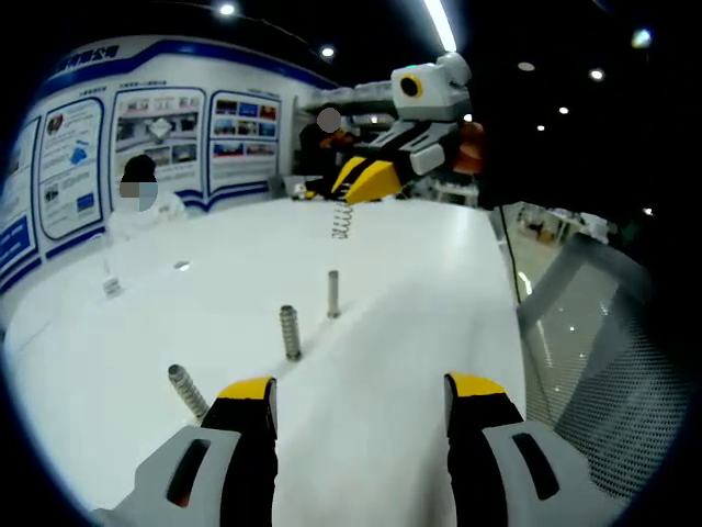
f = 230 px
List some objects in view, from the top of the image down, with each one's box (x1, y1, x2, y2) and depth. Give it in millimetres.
1. blue and white poster: [207, 91, 280, 194], 1952 mm
2. metal pin: [328, 270, 340, 318], 277 mm
3. metal pin: [280, 305, 302, 360], 189 mm
4. metal pin: [168, 365, 210, 421], 108 mm

